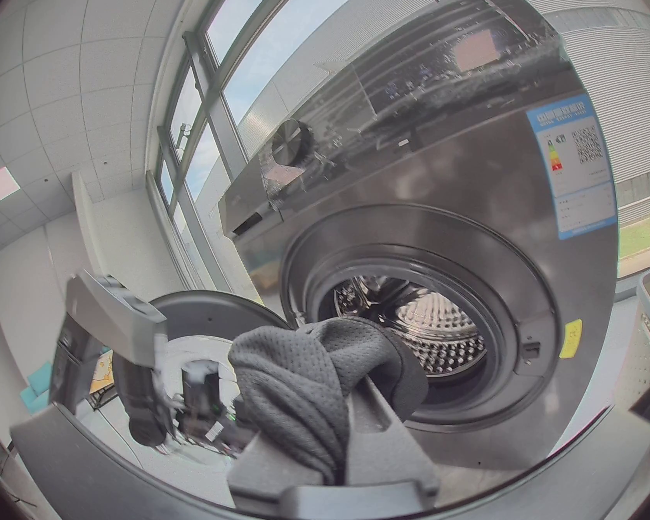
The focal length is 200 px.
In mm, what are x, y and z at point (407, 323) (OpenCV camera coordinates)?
(251, 197, 577)

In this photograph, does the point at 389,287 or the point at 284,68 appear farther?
the point at 284,68

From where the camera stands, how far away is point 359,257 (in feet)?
0.842

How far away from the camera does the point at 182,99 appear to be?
5.128ft

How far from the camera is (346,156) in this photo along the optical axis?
19.2 centimetres

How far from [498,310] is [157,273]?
13.586 ft

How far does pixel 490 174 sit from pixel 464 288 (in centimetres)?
11.7

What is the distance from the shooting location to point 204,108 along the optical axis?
115.0 cm

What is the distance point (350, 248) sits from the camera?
0.259 metres

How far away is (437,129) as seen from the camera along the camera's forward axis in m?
0.135

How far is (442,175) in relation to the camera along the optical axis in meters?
0.152

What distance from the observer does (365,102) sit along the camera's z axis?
0.157 meters

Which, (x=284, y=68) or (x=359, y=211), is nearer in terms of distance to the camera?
(x=359, y=211)

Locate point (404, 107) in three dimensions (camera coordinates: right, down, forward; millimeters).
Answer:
(68, -130, 137)

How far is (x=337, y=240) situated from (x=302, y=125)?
5.98 inches

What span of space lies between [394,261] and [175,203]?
11.978ft

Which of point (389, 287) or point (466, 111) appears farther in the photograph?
point (389, 287)
